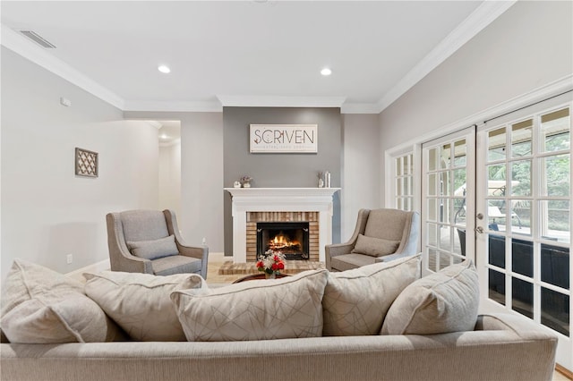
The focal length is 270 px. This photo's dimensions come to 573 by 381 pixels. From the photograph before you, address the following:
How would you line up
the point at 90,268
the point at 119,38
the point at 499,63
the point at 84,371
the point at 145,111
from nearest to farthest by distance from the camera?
the point at 84,371, the point at 499,63, the point at 119,38, the point at 90,268, the point at 145,111

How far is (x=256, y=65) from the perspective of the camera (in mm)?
3232

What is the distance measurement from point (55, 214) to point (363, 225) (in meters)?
3.73

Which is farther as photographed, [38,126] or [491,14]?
[38,126]

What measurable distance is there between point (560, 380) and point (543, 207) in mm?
1087

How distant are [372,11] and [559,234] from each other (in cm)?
218

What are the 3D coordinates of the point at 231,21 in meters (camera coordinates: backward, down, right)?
(-2.42, -1.52, -0.49)

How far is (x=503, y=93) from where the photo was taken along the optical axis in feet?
7.00

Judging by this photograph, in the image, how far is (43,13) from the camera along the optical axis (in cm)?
232

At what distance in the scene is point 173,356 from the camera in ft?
2.56

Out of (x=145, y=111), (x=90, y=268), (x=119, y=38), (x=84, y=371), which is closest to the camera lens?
(x=84, y=371)

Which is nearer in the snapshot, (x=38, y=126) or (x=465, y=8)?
(x=465, y=8)

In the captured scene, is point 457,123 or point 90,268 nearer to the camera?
point 457,123

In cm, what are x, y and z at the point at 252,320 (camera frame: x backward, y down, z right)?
(-87, 42, -11)

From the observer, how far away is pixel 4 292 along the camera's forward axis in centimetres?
88

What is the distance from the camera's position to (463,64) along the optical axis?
2.60 meters

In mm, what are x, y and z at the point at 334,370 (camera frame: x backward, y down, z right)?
(-798, 534, 142)

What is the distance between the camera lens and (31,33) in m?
2.60

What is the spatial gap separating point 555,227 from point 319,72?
2761mm

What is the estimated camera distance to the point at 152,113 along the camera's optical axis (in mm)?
4547

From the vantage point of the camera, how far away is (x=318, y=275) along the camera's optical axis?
92cm

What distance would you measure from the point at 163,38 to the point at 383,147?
11.5 ft

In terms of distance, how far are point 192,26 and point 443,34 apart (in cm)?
241
